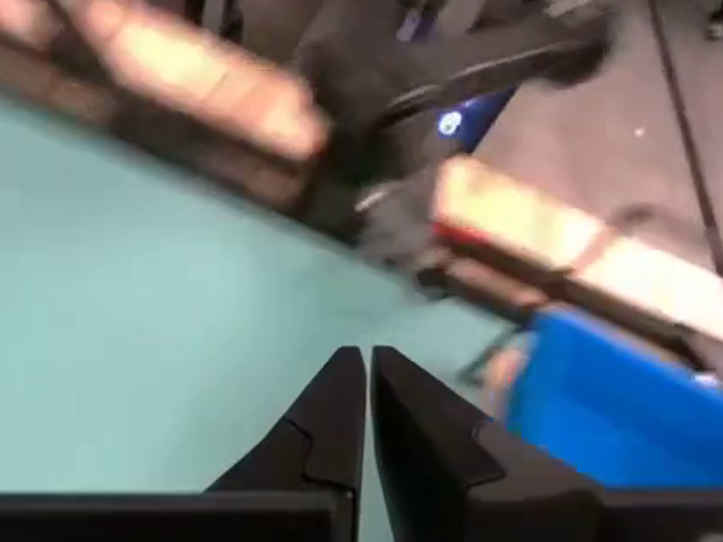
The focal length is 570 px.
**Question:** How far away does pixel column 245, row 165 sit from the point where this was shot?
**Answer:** 17.3 inches.

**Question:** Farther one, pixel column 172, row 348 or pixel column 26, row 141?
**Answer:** Pixel column 26, row 141.

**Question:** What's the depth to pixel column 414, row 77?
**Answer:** 13.6 inches.

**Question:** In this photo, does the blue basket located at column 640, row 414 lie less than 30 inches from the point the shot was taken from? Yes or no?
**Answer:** Yes.

